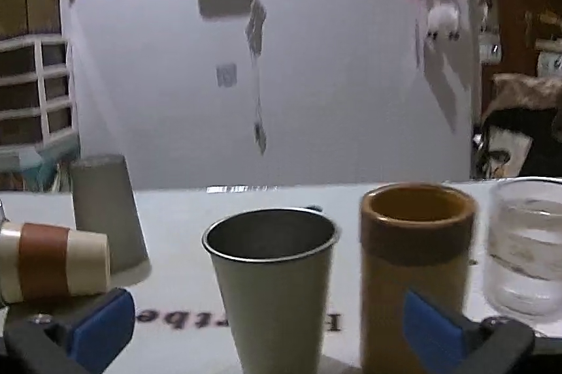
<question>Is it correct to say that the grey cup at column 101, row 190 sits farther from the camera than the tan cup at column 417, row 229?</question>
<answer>yes</answer>
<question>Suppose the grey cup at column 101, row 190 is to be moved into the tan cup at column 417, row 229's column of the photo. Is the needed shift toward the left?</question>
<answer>no</answer>
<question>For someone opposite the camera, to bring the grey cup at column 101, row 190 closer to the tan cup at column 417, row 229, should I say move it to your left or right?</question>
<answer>left</answer>
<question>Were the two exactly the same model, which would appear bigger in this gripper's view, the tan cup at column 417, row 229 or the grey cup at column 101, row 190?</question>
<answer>the tan cup</answer>
